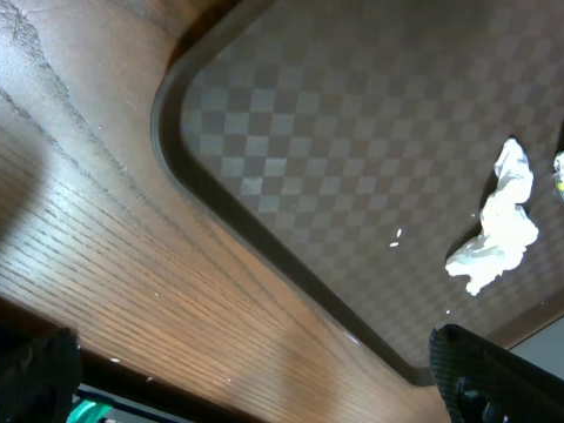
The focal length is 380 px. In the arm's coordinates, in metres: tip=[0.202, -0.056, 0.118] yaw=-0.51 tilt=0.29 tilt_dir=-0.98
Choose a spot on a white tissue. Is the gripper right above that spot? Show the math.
White tissue: pixel (490, 254)
Going straight down, the gripper lands at: (186, 144)
Error right in the image ≈ 0.219 m
Error up in the image ≈ -0.102 m
Image right, in the arm's axes = (cos(yaw), sin(yaw)) = (cos(-0.51), sin(-0.51)) = (0.873, -0.488)
Image up, in the arm's axes = (-sin(yaw), cos(yaw)) = (0.488, 0.873)
Move = error right * image right + error up * image up = 0.219 * (0.873, -0.488) + (-0.102) * (0.488, 0.873) = (0.141, -0.196) m
Target = tip + move = (0.202, -0.056) + (0.141, -0.196) = (0.343, -0.252) m
Length of the move = sqrt(0.141^2 + (-0.196)^2) = 0.241 m
Lined up (within 0.02 m)? 0.241 >= 0.02, so no
